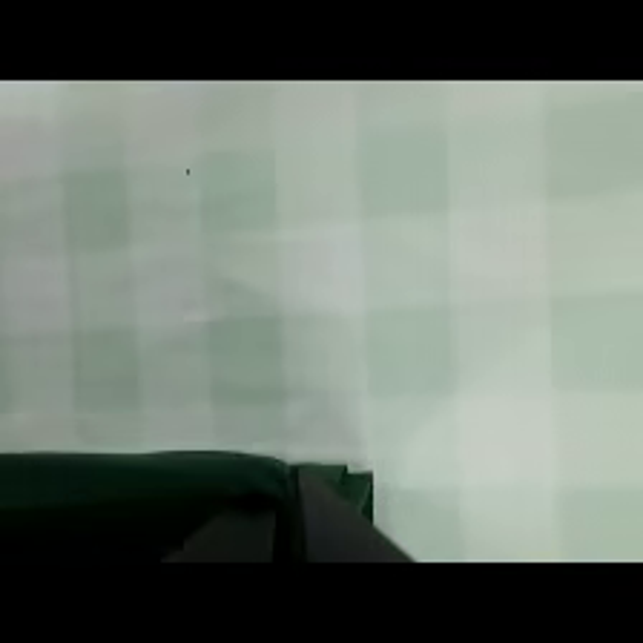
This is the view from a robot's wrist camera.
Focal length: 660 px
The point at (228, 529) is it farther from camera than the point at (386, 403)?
nope
